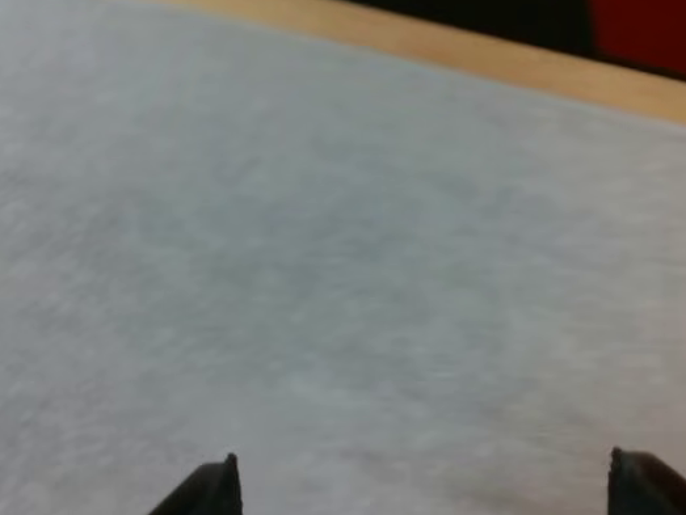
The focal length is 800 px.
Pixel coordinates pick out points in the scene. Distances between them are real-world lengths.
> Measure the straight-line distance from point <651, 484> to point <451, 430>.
0.284 m
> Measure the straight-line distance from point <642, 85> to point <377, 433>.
0.259 m
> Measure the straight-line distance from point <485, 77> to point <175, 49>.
0.191 m
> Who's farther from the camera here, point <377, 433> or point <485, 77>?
point <485, 77>
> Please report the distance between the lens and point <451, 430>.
0.376 m
